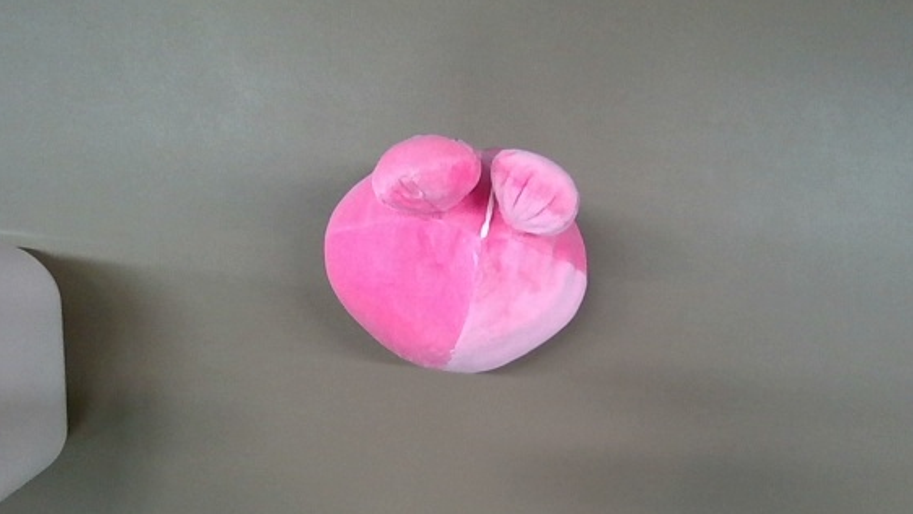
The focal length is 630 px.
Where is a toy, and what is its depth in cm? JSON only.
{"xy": [454, 249], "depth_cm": 37.3}
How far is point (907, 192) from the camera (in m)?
0.515
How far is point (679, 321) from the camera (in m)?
0.533
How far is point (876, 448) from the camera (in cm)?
56.2
